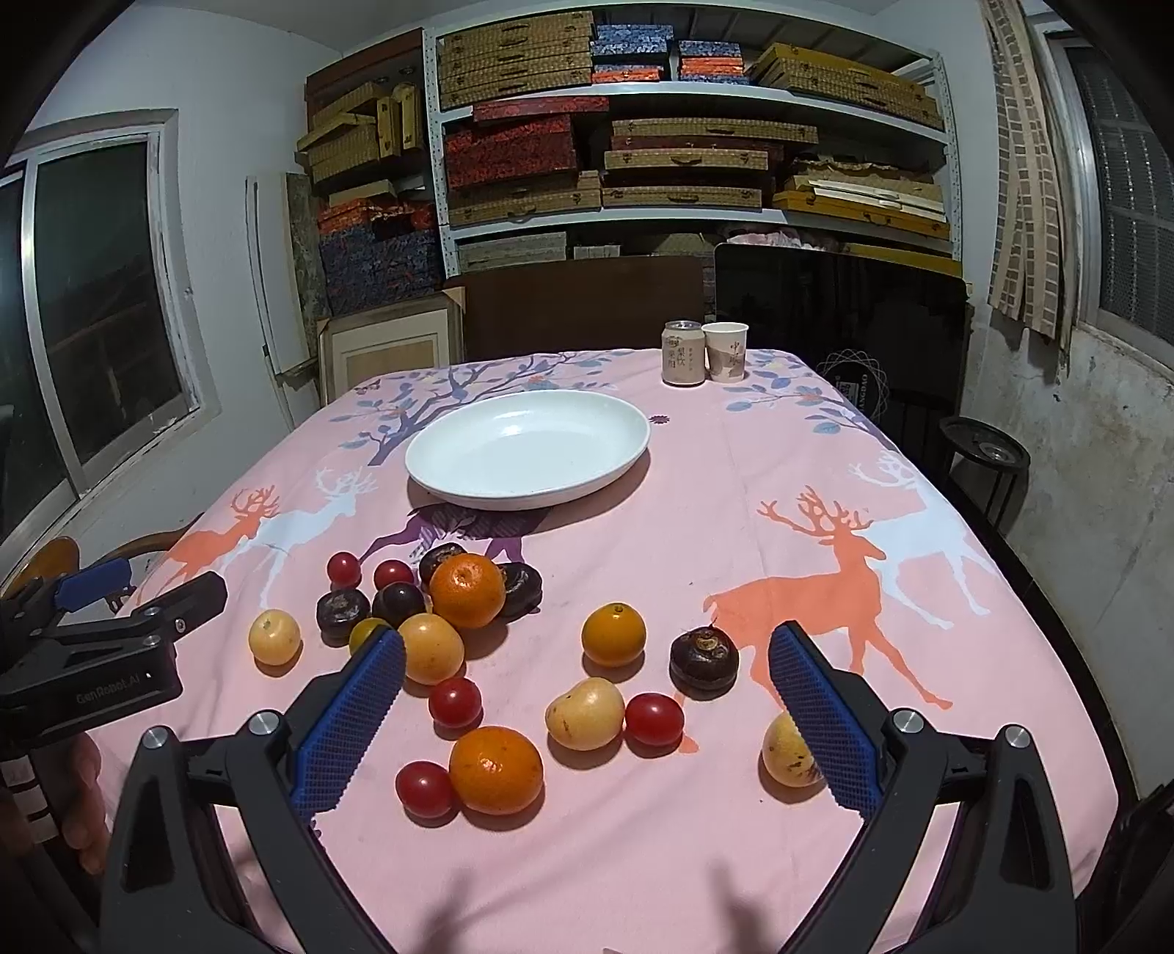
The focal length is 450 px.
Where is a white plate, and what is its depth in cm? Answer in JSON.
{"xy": [532, 448], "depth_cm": 49.9}
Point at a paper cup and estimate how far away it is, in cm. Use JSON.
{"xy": [723, 336], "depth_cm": 61.3}
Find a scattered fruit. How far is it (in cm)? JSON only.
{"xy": [585, 717], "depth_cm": 19.9}
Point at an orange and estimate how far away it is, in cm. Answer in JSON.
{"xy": [495, 766], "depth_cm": 17.3}
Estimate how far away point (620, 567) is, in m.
0.335
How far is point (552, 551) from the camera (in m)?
0.358
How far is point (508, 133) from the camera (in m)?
1.062
